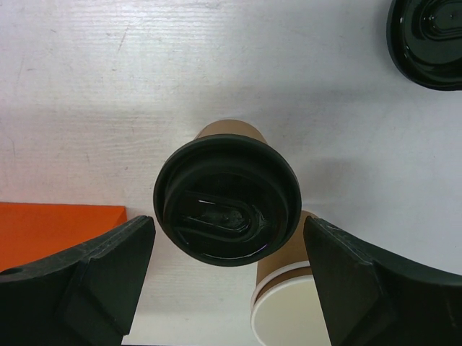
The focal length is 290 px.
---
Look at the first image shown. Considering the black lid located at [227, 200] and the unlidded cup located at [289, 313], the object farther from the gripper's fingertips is the unlidded cup.
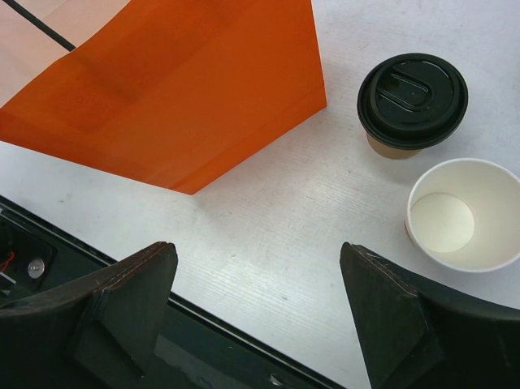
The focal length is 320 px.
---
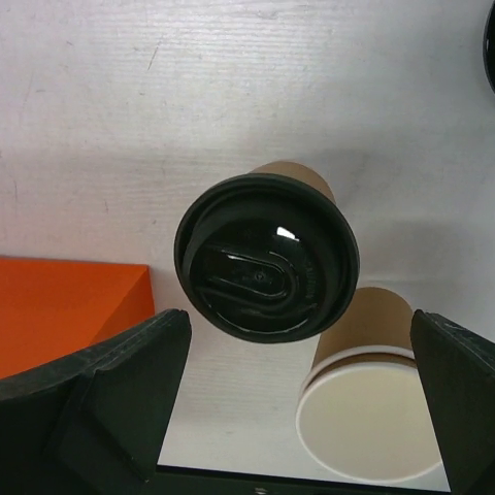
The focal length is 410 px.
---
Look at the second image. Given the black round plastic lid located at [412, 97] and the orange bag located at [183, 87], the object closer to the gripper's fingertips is the orange bag.
